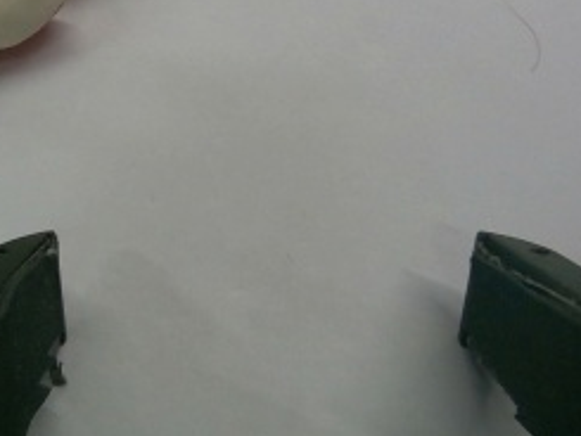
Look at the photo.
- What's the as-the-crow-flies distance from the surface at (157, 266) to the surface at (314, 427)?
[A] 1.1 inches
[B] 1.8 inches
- [B]
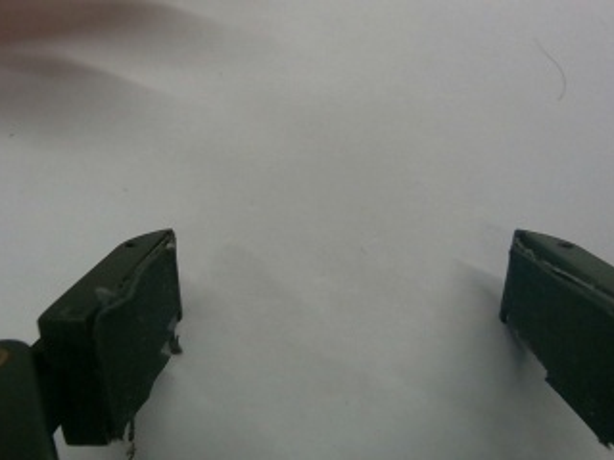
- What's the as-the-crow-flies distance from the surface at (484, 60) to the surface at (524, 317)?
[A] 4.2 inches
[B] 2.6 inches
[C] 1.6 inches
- [A]
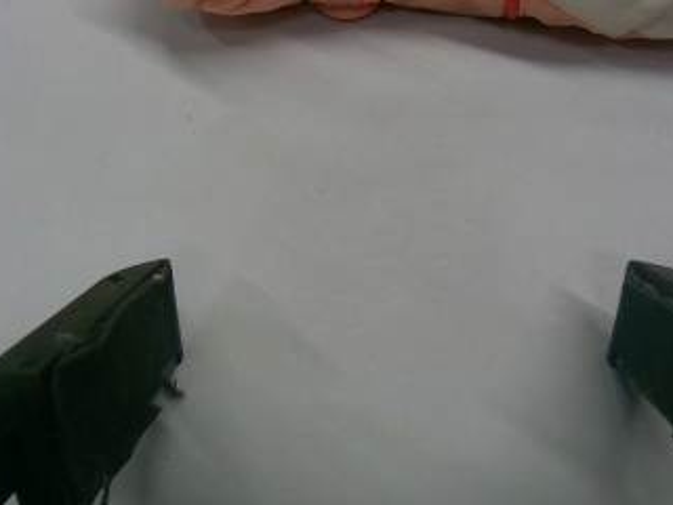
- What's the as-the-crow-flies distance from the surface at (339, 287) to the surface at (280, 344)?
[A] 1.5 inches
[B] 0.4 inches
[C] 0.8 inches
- [C]
